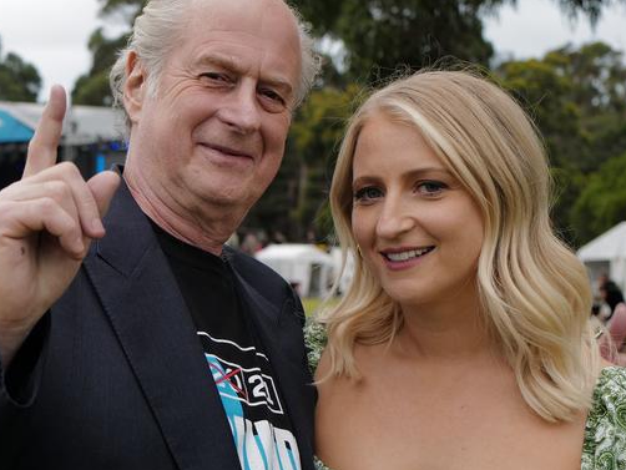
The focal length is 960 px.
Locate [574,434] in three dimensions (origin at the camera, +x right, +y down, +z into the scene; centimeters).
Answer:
(63, 48, 235)

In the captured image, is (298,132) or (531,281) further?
(298,132)

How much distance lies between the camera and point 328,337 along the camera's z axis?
2.87 meters

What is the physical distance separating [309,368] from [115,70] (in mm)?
1012

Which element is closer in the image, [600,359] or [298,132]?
[600,359]

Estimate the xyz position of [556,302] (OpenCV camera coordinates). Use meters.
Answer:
(0.64, 0.18, 2.52)

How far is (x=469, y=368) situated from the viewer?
8.43 feet

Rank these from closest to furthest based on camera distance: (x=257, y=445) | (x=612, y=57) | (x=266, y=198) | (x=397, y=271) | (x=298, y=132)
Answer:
(x=257, y=445) < (x=397, y=271) < (x=298, y=132) < (x=266, y=198) < (x=612, y=57)

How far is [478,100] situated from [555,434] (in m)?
0.88

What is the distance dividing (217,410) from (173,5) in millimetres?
1075

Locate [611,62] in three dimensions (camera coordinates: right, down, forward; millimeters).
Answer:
(17686, -10198, 57034)

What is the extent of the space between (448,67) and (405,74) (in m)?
0.37

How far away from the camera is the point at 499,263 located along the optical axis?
8.30 ft

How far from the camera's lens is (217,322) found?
89.3 inches

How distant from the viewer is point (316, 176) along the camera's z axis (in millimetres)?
37988

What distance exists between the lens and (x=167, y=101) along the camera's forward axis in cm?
237

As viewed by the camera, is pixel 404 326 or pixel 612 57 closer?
pixel 404 326

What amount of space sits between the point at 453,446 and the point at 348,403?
0.34 metres

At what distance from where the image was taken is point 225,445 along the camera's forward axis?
1.92m

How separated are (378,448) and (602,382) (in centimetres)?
59

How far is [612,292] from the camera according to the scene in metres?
13.1

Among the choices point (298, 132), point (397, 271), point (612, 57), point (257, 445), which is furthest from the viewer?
point (612, 57)

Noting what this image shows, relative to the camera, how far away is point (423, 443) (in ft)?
8.04
